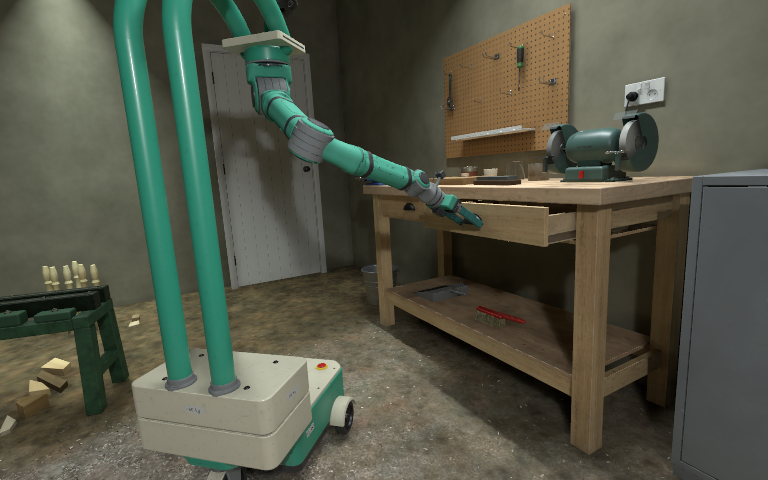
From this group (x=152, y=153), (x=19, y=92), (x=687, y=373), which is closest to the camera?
(x=152, y=153)

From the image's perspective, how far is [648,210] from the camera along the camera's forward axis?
4.416 ft

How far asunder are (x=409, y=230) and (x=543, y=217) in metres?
2.01

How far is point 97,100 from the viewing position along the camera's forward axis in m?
3.00

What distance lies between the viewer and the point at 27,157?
2.85m

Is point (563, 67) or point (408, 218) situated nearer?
point (563, 67)

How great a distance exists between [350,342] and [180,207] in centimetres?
206.0

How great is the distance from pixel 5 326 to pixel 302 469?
1341mm

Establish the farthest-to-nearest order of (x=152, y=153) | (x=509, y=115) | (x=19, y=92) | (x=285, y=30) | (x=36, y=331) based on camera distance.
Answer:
(x=19, y=92) > (x=509, y=115) > (x=36, y=331) > (x=285, y=30) > (x=152, y=153)

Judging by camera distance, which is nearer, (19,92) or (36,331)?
(36,331)

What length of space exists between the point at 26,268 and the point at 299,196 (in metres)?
2.10

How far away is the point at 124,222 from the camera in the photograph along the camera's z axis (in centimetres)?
317.8

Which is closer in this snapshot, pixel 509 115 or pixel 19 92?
pixel 509 115

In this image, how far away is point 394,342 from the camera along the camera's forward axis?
2.25m

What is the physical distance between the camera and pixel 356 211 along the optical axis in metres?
4.00

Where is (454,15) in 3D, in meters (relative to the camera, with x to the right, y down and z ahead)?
(0.428, -1.362, 2.409)

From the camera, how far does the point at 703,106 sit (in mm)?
1389

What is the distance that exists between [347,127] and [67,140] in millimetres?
2245

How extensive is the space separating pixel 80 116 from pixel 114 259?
3.620ft

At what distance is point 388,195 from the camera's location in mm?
2258

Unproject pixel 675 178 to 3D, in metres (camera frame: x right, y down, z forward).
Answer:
(0.992, -0.209, 1.352)

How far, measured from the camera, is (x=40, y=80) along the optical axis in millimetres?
2828

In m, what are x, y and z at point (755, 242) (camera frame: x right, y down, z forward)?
(0.901, 0.006, 0.963)
